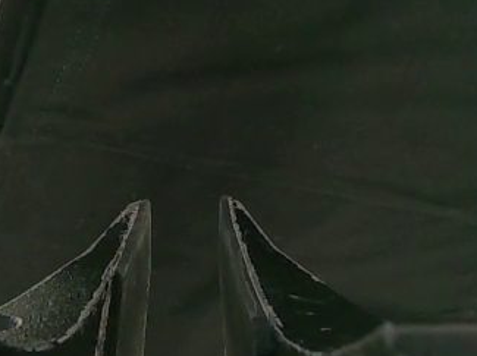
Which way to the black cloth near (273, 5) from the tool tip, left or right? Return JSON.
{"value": "right"}
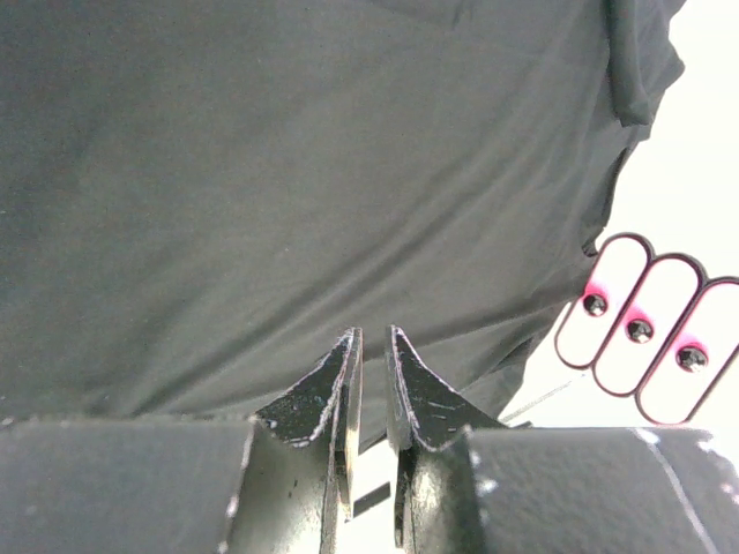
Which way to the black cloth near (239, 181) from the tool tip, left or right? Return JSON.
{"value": "left"}
